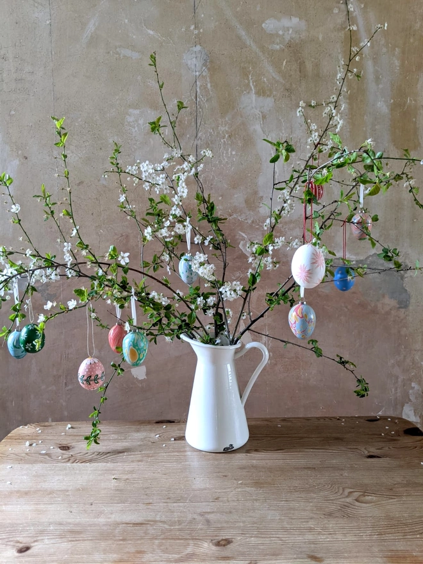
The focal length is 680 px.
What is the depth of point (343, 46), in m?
1.608
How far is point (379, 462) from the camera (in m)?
1.199
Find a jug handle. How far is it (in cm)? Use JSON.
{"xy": [257, 369], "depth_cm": 124.6}
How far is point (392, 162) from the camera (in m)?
1.632
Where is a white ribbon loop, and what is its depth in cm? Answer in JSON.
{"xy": [16, 297], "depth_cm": 114.5}
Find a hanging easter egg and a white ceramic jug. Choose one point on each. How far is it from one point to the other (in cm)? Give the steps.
Hanging easter egg: pixel (308, 266), depth ≈ 112.2 cm
White ceramic jug: pixel (219, 398), depth ≈ 120.3 cm
Difference in the image plane ≈ 27.4 cm
Depth difference = 120.3 - 112.2 = 8.1 cm
Distance = √(difference in the image plane² + depth difference²) = √(27.4² + 8.1²) = 28.6 cm
